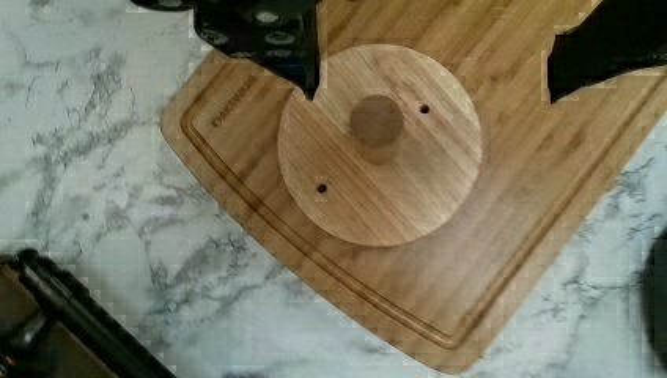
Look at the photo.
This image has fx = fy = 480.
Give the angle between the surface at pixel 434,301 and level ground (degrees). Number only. 2
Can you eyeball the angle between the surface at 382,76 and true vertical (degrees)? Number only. 89
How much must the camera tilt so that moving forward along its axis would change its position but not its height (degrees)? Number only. 81
